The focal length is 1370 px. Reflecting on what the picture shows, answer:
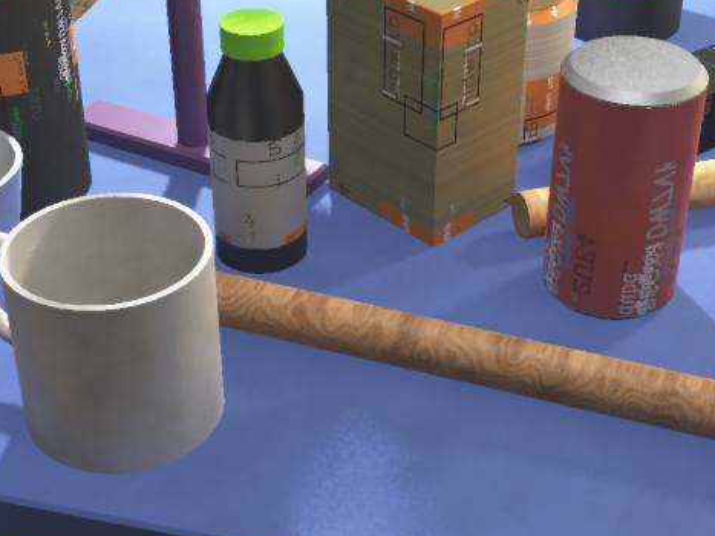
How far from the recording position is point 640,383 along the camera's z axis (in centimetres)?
58.4

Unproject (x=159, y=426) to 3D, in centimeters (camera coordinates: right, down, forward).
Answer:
(-8.1, 6.5, 56.5)

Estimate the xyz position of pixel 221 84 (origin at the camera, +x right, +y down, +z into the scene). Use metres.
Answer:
(-0.064, -0.086, 0.646)

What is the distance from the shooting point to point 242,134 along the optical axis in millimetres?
648

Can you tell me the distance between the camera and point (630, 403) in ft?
1.92

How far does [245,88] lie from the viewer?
0.64 meters

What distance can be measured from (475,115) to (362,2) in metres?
0.08

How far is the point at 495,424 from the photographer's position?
1.961ft

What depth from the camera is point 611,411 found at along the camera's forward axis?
591mm

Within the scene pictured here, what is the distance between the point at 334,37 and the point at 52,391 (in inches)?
9.87

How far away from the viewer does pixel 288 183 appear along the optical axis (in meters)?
0.67

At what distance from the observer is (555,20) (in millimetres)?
755
